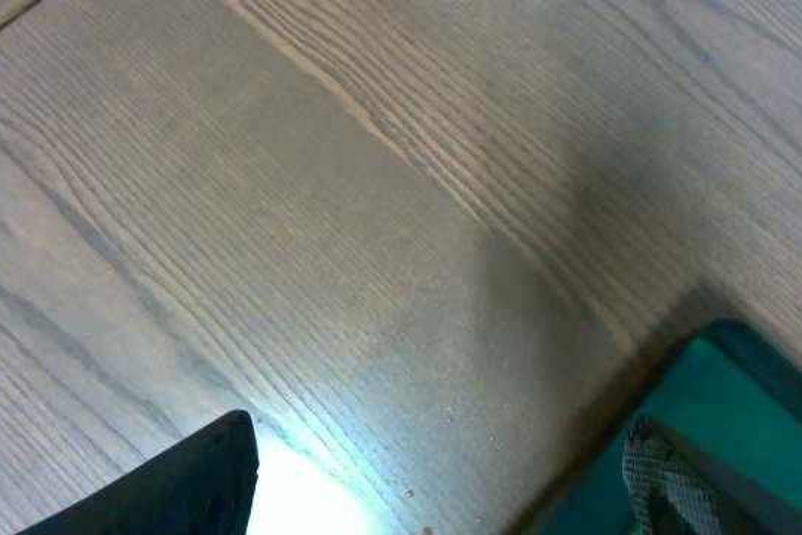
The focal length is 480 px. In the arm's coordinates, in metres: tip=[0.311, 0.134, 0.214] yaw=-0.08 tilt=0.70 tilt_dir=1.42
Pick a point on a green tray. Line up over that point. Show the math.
Green tray: at (773, 431)
Spot straight below the gripper: (417, 403)
Gap right in the image ≈ 0.232 m
Gap up in the image ≈ -0.016 m
Image right, in the arm's axes = (cos(yaw), sin(yaw)) = (cos(-0.08), sin(-0.08)) = (0.997, -0.080)
Image up, in the arm's axes = (-sin(yaw), cos(yaw)) = (0.080, 0.997)
Move = gap right × image right + gap up × image up = 0.232 × (0.997, -0.080) + (-0.016) × (0.080, 0.997) = (0.230, -0.035) m
Goal = tip + move = (0.311, 0.134) + (0.230, -0.035) = (0.541, 0.099) m
Length of the move = √(0.230² + (-0.035)²) = 0.233 m
Lined up already (within 0.02 m)? 0.233 ≥ 0.02, so no
